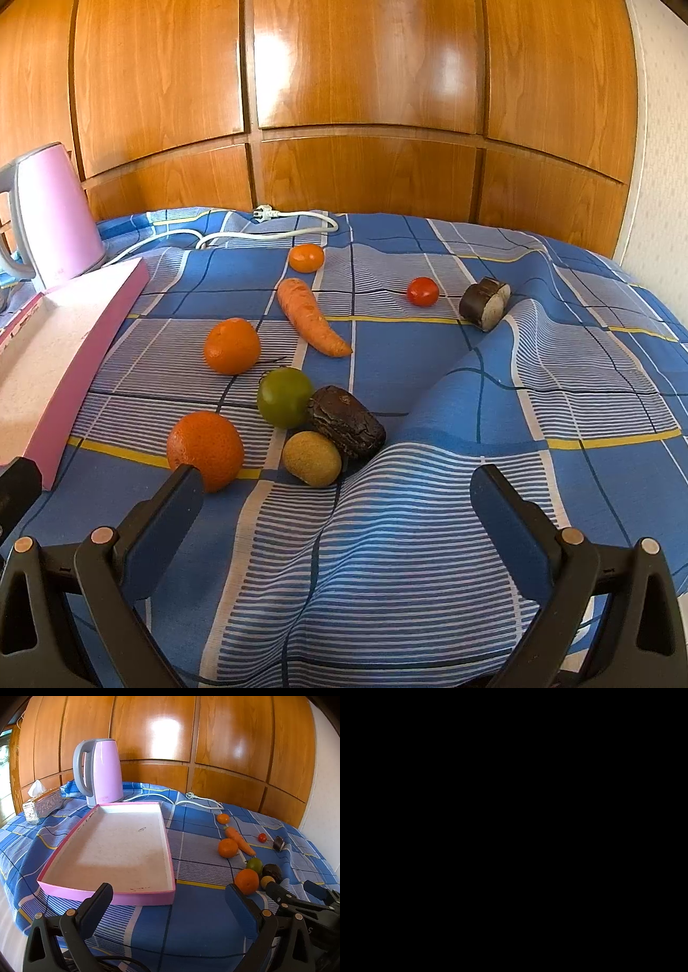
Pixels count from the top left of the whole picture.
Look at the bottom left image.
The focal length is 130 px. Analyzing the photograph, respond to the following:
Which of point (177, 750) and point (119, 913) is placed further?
point (177, 750)

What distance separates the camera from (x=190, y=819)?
15.12 inches

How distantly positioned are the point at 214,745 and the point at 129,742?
0.376 meters

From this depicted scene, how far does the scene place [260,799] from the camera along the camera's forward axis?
1.808 feet

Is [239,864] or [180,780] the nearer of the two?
[239,864]

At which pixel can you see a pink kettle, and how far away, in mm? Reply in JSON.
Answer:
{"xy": [103, 772], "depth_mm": 355}

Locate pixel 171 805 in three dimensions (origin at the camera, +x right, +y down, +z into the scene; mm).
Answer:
(6, -92, 419)

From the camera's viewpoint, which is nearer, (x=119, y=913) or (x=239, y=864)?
(x=119, y=913)

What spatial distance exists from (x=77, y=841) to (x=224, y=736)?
2.131 ft

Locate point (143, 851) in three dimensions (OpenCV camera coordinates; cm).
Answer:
(-4.7, 3.1, 22.9)

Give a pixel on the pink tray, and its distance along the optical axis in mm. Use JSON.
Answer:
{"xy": [119, 859], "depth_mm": 206}

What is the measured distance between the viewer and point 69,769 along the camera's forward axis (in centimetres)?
55.1

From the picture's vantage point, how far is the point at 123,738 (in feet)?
1.559

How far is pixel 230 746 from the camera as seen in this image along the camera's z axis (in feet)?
1.485

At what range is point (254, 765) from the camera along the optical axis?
1.556 ft

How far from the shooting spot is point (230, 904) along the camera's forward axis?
0.290 ft

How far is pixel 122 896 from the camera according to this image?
0.408ft

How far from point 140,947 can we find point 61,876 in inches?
6.19

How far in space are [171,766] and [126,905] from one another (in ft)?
1.830
